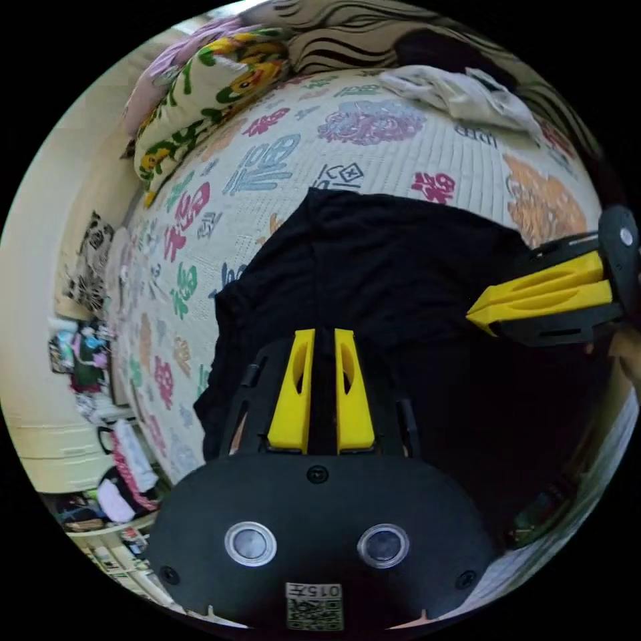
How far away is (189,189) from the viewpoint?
34.2 cm

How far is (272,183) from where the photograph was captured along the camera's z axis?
0.721ft

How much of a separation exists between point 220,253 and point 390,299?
0.248 meters

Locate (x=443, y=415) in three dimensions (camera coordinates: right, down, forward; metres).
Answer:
(0.106, 0.078, 0.135)

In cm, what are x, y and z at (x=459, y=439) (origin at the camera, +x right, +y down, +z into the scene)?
(12.5, 10.3, 12.7)

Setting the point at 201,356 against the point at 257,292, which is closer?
the point at 257,292

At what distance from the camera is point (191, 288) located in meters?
0.272

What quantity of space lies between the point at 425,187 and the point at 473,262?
95 mm

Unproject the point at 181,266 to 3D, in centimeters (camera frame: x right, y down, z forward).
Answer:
(-28.0, -12.0, 29.6)

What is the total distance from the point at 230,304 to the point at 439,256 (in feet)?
0.757

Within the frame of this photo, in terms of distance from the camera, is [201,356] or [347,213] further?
[201,356]

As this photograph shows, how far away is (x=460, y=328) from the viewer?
0.132 meters

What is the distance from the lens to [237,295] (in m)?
0.210

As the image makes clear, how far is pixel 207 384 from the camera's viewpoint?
24.9 centimetres

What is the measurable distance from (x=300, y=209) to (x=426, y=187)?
142 millimetres

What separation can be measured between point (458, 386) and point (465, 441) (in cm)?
5.8

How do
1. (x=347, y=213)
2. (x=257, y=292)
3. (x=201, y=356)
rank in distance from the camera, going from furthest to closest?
(x=201, y=356)
(x=257, y=292)
(x=347, y=213)

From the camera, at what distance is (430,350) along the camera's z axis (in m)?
0.143

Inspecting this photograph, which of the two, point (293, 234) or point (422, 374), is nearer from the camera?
point (422, 374)

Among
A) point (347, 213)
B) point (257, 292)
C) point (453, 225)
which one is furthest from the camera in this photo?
point (257, 292)

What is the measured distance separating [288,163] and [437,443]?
39.3cm

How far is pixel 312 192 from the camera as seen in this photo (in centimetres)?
18.0

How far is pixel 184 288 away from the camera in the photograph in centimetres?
28.4
